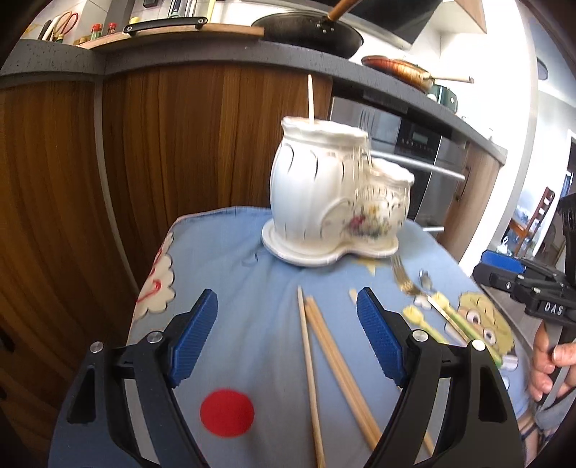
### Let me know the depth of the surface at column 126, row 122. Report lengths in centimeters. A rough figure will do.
Around 30 cm.

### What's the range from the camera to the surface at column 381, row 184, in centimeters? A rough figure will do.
Around 21 cm.

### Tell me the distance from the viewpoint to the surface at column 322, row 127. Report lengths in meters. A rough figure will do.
Around 0.16 m.

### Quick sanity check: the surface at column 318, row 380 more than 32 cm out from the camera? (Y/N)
N.

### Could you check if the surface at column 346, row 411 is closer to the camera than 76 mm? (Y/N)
N.

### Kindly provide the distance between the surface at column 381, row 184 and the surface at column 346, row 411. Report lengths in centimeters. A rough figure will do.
Around 21 cm.

